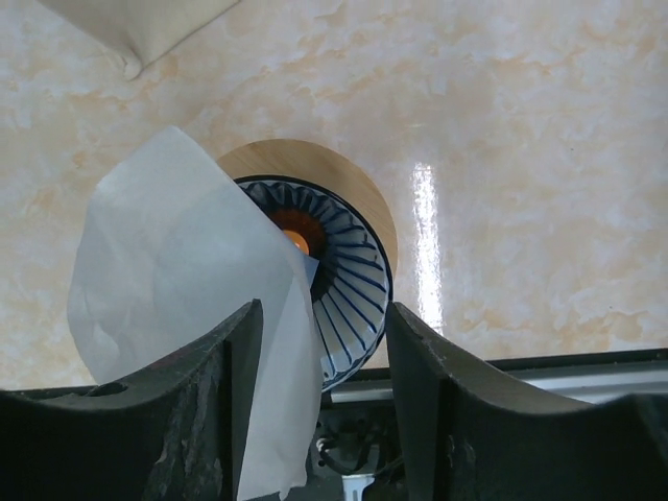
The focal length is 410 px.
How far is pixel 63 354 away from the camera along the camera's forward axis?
1.248 ft

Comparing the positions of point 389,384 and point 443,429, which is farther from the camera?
point 389,384

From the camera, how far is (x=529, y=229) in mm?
352

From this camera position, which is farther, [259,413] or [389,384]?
[389,384]

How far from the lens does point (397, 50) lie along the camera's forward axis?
0.328m

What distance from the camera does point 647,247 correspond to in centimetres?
35.3

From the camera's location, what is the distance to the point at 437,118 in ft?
1.106

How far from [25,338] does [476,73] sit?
466 mm

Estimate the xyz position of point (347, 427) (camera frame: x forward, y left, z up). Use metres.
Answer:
(0.380, -0.012, -0.162)

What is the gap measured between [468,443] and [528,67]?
1.148ft

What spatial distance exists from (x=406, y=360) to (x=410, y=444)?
0.021m

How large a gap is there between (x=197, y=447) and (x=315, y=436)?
33.7 cm

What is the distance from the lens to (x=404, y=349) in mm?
112

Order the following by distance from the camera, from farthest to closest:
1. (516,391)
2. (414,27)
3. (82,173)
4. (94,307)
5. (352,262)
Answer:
(82,173) > (414,27) > (352,262) > (94,307) > (516,391)

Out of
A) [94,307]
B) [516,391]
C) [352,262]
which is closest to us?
[516,391]

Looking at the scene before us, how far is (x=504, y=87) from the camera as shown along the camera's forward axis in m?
0.332

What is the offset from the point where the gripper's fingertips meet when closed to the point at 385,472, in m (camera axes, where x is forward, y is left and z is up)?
(0.133, -0.040, -0.132)

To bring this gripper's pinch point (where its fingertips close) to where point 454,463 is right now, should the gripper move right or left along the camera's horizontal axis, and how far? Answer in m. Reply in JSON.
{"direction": "right", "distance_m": 0.024}

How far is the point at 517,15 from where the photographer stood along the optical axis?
12.69 inches

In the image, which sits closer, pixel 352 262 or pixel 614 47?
pixel 352 262

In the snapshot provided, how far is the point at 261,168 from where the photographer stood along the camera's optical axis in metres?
0.207

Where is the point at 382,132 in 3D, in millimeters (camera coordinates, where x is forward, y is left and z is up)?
(340, -40, 101)

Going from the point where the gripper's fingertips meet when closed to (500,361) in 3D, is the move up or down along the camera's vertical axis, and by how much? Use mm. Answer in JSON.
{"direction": "down", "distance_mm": 79}

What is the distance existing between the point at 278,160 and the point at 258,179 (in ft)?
0.198

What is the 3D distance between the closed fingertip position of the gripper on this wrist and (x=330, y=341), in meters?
0.042

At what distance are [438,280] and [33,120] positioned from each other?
14.71 inches

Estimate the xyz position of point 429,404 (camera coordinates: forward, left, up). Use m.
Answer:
(0.085, -0.020, -0.032)
